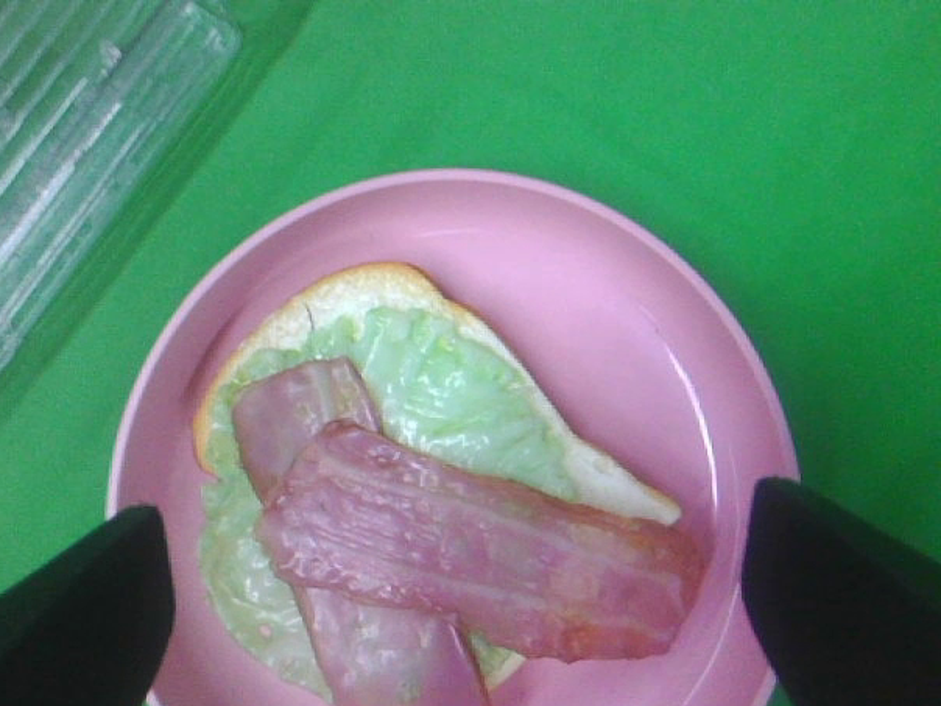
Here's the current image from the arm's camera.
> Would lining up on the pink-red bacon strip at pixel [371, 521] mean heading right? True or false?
False.
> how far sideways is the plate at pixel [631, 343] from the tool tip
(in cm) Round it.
6 cm right.
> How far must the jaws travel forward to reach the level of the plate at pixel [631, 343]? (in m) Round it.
0.14 m.
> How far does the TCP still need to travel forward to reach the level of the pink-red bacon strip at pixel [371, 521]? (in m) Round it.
0.10 m.
